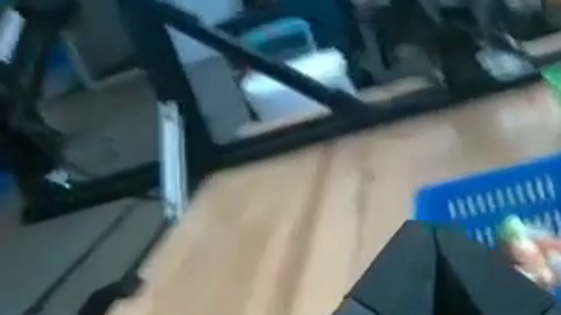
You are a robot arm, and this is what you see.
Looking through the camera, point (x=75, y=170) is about 36 in away.
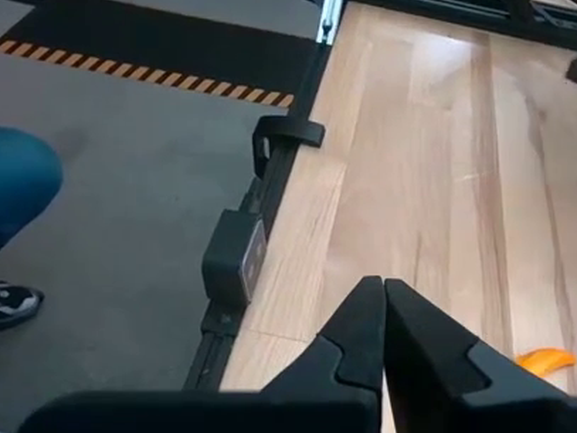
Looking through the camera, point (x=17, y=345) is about 46 in away.
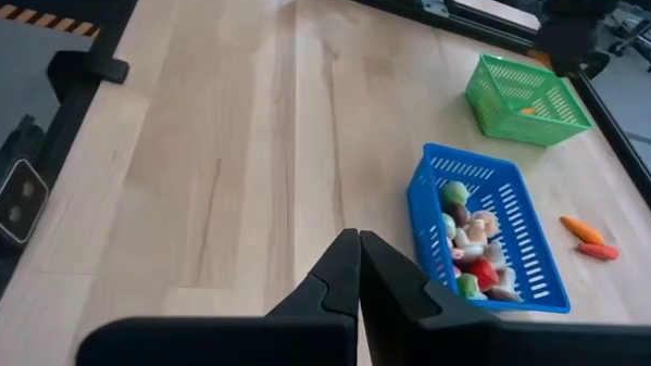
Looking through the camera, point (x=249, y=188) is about 12 in away.
